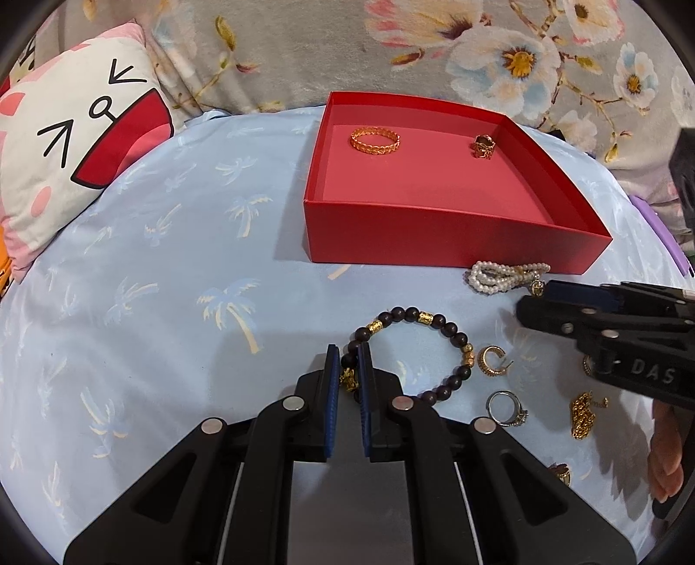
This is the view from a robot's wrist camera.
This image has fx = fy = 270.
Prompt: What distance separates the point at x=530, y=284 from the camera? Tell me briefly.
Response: The point at x=530, y=284 sits about 15.8 centimetres away.

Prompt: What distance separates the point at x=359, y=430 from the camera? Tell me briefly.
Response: The point at x=359, y=430 sits about 10.6 centimetres away.

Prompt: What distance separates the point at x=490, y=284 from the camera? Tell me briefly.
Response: The point at x=490, y=284 sits about 15.6 centimetres away.

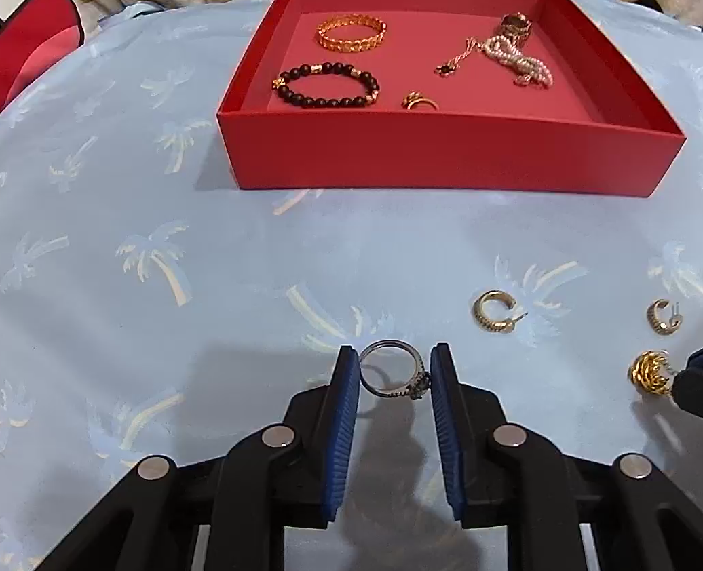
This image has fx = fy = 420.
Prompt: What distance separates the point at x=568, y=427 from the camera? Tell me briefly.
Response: The point at x=568, y=427 sits about 13.1 centimetres away.

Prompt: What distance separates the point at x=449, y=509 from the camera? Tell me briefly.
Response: The point at x=449, y=509 sits about 11.8 centimetres away.

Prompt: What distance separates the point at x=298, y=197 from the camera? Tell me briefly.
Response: The point at x=298, y=197 sits about 20.1 centimetres away.

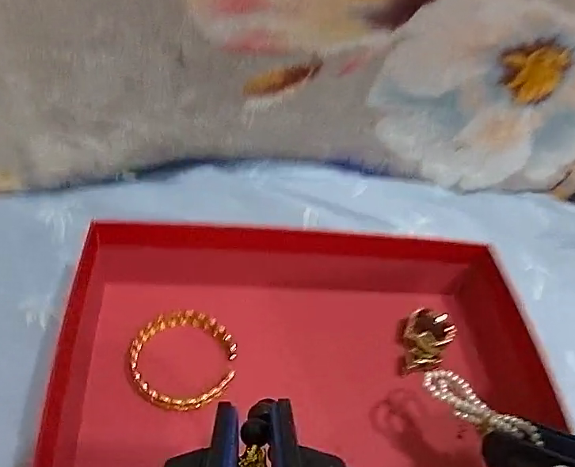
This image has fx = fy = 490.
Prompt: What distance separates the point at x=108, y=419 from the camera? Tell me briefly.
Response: The point at x=108, y=419 sits about 21.3 centimetres away.

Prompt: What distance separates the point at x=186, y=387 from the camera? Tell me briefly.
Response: The point at x=186, y=387 sits about 23.5 centimetres away.

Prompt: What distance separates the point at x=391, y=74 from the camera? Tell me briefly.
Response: The point at x=391, y=74 sits about 33.8 centimetres away.

